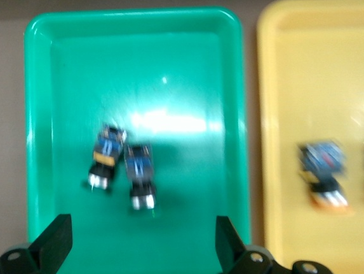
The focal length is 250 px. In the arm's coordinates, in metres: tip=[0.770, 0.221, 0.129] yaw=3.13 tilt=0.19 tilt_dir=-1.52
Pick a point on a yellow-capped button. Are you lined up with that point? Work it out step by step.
Yellow-capped button: pixel (322, 181)
Going straight down, the gripper lands at: (152, 194)
Gap right in the picture: about 0.195 m
Gap up in the picture: about 0.010 m
Picture right, in the arm's axes = (cos(yaw), sin(yaw)) = (cos(3.13), sin(3.13)) = (-1.000, 0.012)
Picture up, in the arm's axes = (-sin(yaw), cos(yaw)) = (-0.012, -1.000)
Move = gap right * picture right + gap up * picture up = 0.195 * (-1.000, 0.012) + 0.010 * (-0.012, -1.000) = (-0.195, -0.008) m
Goal = tip + move = (0.770, 0.221) + (-0.195, -0.008) = (0.575, 0.213) m
Length of the move = sqrt((-0.195)^2 + (-0.008)^2) = 0.195 m
Lined up (within 0.02 m)? 0.195 >= 0.02, so no
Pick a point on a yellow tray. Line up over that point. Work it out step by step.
Yellow tray: pixel (313, 74)
Going straight down, the gripper lands at: (152, 194)
Gap right in the picture: about 0.199 m
Gap up in the picture: about 0.139 m
Picture right, in the arm's axes = (cos(yaw), sin(yaw)) = (cos(3.13), sin(3.13)) = (-1.000, 0.012)
Picture up, in the arm's axes = (-sin(yaw), cos(yaw)) = (-0.012, -1.000)
Move = gap right * picture right + gap up * picture up = 0.199 * (-1.000, 0.012) + 0.139 * (-0.012, -1.000) = (-0.201, -0.137) m
Goal = tip + move = (0.770, 0.221) + (-0.201, -0.137) = (0.569, 0.084) m
Length of the move = sqrt((-0.201)^2 + (-0.137)^2) = 0.243 m
Already lined up (within 0.02 m)? 0.243 >= 0.02, so no
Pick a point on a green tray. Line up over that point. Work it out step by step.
Green tray: pixel (72, 74)
Going straight down, the gripper lands at: (152, 194)
Gap right in the picture: about -0.100 m
Gap up in the picture: about 0.144 m
Picture right, in the arm's axes = (cos(yaw), sin(yaw)) = (cos(3.13), sin(3.13)) = (-1.000, 0.012)
Picture up, in the arm's axes = (-sin(yaw), cos(yaw)) = (-0.012, -1.000)
Move = gap right * picture right + gap up * picture up = -0.100 * (-1.000, 0.012) + 0.144 * (-0.012, -1.000) = (0.098, -0.145) m
Goal = tip + move = (0.770, 0.221) + (0.098, -0.145) = (0.868, 0.076) m
Length of the move = sqrt(0.098^2 + (-0.145)^2) = 0.175 m
Already lined up (within 0.02 m)? 0.175 >= 0.02, so no
